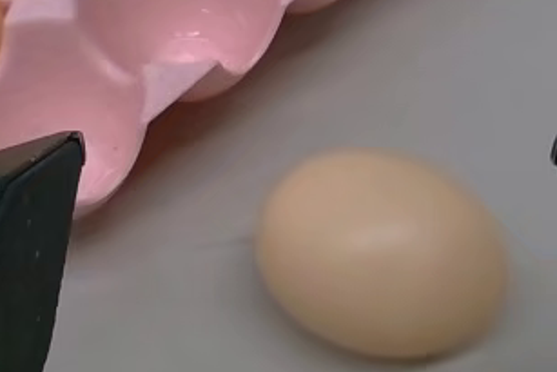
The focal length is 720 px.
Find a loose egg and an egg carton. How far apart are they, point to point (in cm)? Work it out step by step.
Loose egg: at (383, 251), depth ~ 12.5 cm
Egg carton: at (160, 35), depth ~ 18.5 cm
Difference in the image plane ~ 6.5 cm
Depth difference = 18.5 - 12.5 = 6.0 cm
Straight-line distance = sqrt(difference in the image plane**2 + depth difference**2) = sqrt(6.5**2 + 6.0**2) = 8.8 cm
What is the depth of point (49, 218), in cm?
8.6
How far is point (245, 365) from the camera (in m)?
0.141
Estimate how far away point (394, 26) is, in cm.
21.3
